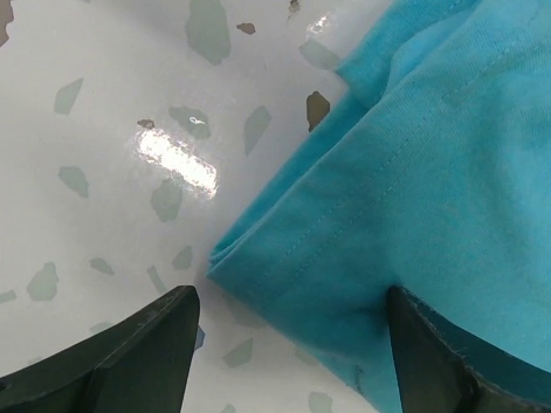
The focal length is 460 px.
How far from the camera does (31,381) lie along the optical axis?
7.8 cm

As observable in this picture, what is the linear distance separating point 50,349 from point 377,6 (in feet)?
0.529

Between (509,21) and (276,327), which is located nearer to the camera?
(509,21)

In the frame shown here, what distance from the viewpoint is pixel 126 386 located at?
0.093m

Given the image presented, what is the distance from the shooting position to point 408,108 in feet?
0.412

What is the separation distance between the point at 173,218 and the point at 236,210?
0.021m

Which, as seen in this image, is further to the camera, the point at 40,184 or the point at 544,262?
the point at 40,184

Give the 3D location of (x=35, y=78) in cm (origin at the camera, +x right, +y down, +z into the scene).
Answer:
(-7.2, -3.9, 14.5)

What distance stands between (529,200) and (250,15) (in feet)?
0.320

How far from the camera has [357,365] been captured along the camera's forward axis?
0.508 feet

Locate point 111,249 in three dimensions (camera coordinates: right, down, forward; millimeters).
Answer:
(-55, 15, 158)

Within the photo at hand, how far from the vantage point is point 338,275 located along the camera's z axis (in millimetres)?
144

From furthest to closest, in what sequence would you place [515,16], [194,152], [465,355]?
[194,152], [515,16], [465,355]

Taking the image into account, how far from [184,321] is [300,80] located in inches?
3.06

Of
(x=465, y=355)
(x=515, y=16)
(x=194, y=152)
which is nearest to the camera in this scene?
(x=465, y=355)

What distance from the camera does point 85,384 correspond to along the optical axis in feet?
0.257

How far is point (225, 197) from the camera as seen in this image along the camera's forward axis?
0.483ft

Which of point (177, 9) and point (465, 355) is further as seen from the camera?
point (177, 9)

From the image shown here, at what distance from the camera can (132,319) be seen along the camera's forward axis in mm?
114

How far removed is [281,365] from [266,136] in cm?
8.1

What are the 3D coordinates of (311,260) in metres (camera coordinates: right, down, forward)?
(0.012, 0.017, 0.144)

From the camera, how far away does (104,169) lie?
0.150 m

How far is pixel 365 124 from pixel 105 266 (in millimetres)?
99
